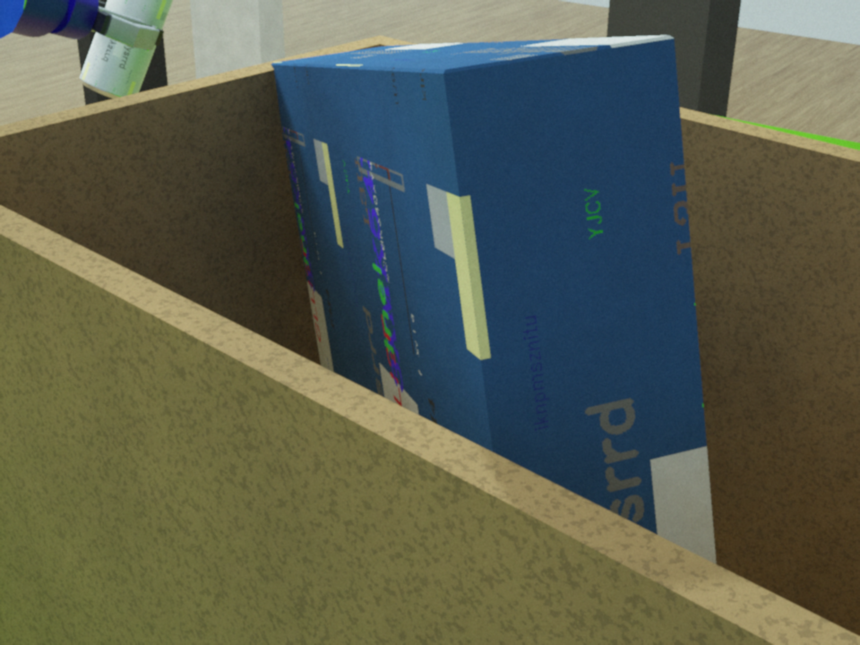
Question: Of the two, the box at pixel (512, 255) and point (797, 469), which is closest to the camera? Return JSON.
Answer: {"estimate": "box at pixel (512, 255)"}

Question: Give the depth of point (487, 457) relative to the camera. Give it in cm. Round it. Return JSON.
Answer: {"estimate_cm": 25}

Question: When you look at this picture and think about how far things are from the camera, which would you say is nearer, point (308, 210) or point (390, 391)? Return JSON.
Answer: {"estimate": "point (390, 391)"}

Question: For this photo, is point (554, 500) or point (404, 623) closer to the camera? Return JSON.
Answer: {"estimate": "point (554, 500)"}

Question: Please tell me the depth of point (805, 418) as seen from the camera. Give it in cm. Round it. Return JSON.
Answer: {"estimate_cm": 47}

